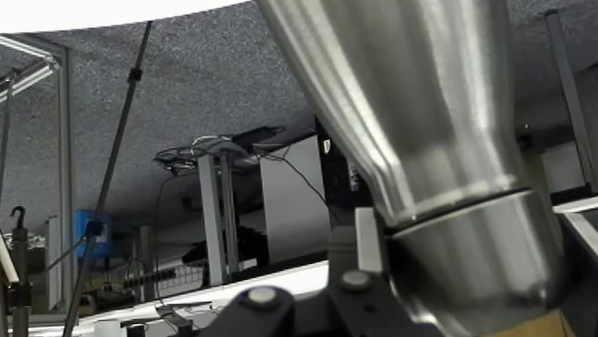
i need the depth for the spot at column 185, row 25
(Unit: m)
I'd estimate 1.973 metres.

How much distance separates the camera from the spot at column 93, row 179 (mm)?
3266 millimetres, roughly.

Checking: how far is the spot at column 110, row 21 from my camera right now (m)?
Somewhere near 0.574 metres.

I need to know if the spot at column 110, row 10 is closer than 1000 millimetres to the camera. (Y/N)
Y

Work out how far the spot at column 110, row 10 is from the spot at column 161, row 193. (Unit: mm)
About 3238 millimetres.

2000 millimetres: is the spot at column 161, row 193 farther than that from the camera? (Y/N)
Y

